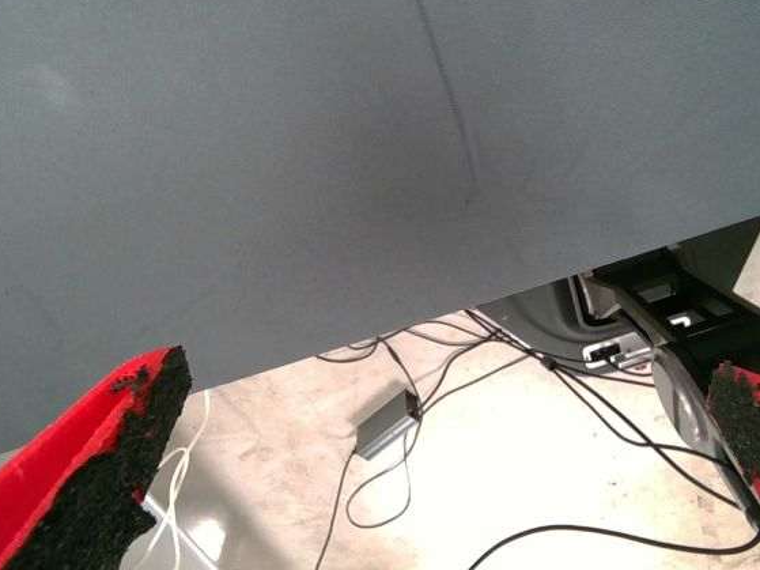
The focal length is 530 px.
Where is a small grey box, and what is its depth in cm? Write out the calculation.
Position in the image: (397, 416)
Opposite edges: (356, 449), (418, 400)
Apparent size = sqrt((418 - 356)^2 + (449 - 400)^2) = 79 px
Actual size: about 23.6 cm
Distance from the camera = focal length * actual size / apparent size = 530 * 23.6 / 79 = 158.3 cm
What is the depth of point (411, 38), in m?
0.240
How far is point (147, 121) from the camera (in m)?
0.252
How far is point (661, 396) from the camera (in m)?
0.636
